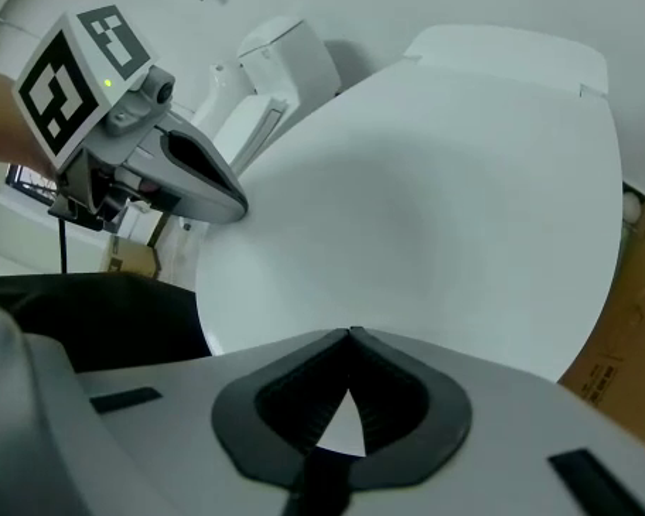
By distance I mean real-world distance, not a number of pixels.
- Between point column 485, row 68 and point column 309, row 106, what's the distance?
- 65.4 centimeters
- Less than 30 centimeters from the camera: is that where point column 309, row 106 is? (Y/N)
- N
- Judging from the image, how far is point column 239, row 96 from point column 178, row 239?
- 145.2 centimeters
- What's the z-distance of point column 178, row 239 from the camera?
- 197.1 centimeters
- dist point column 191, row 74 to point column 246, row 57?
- 153.7 centimeters
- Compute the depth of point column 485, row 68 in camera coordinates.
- 19.2 centimeters
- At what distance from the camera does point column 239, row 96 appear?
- 129.2 centimeters
